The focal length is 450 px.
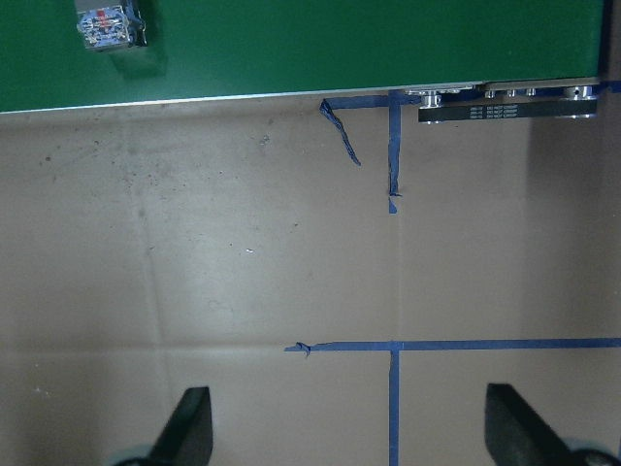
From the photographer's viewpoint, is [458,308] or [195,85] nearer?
[195,85]

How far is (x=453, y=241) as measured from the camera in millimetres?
427

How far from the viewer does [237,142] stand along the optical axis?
0.418 metres

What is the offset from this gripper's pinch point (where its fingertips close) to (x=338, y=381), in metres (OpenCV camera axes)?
(0.015, 0.098, 0.316)

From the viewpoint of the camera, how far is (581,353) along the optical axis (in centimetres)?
44.7

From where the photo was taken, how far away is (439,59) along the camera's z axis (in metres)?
0.319

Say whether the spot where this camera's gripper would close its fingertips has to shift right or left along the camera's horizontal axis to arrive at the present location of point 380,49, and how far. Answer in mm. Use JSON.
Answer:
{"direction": "right", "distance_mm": 37}

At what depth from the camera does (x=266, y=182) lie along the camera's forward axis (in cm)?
42.6

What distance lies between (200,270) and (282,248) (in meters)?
0.088

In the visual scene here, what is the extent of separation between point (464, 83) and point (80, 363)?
1.556ft

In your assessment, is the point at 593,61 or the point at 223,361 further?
the point at 223,361

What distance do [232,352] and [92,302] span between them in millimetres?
156

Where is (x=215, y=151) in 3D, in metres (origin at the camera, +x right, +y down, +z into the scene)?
(-0.090, -0.076, 0.422)

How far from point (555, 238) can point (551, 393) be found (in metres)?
0.167

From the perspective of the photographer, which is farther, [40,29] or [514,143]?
[514,143]

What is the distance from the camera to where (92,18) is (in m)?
0.323

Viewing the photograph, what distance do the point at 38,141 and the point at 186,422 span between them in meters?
0.410

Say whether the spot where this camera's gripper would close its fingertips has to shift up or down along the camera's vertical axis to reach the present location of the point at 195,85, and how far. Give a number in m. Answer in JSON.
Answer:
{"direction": "up", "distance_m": 0.167}

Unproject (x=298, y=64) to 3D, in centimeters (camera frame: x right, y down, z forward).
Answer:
(-1.0, -12.2, 32.7)

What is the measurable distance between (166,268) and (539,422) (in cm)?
39.8

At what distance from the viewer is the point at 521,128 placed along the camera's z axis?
395mm

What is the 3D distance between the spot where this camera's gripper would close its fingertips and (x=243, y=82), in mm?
250

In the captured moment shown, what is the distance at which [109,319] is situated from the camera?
0.478 meters

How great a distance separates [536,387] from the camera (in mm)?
461

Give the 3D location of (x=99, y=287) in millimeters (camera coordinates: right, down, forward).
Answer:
(-221, 57, 468)

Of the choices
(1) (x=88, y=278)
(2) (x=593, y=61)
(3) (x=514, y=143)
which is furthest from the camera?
(1) (x=88, y=278)

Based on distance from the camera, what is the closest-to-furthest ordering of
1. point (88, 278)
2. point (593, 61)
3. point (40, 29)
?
1. point (593, 61)
2. point (40, 29)
3. point (88, 278)
